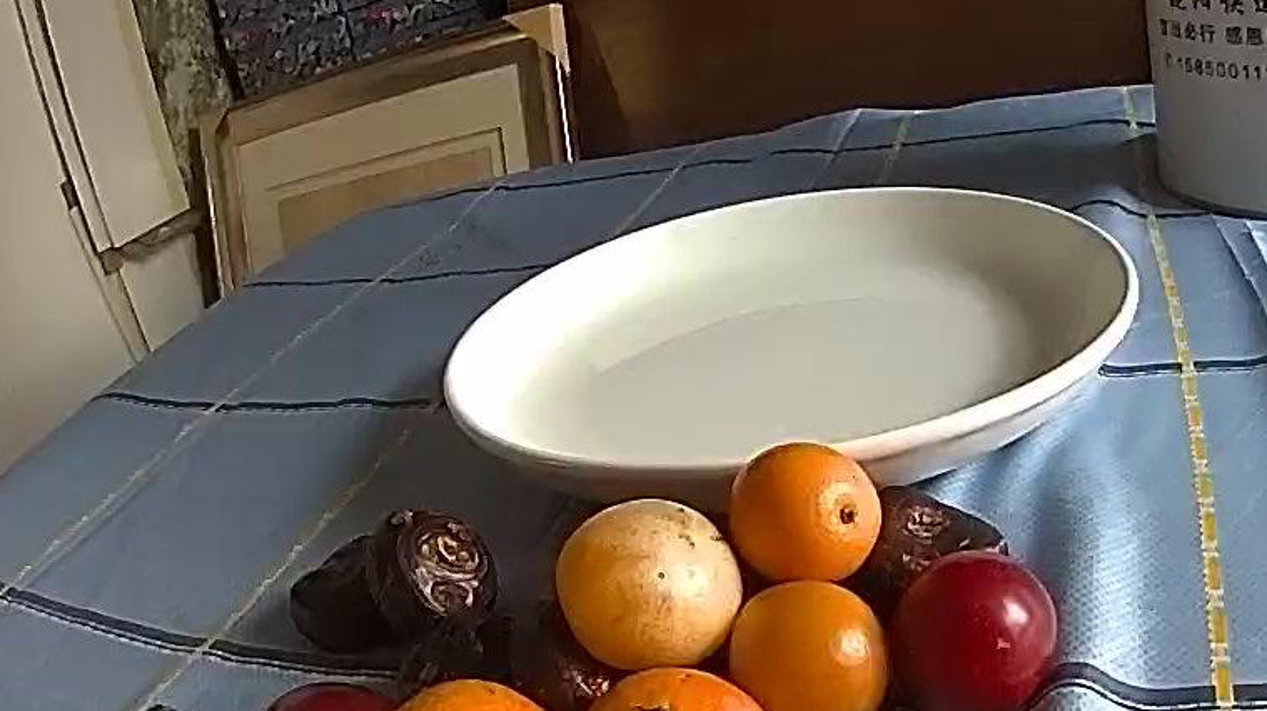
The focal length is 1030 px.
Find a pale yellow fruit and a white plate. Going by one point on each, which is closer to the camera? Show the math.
Pale yellow fruit: pixel (646, 576), depth ≈ 22.6 cm
White plate: pixel (905, 327), depth ≈ 40.4 cm
Comparison: 22.6 < 40.4
Answer: pale yellow fruit
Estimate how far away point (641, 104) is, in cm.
134.4
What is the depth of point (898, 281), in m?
0.444
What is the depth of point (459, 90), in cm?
135.5
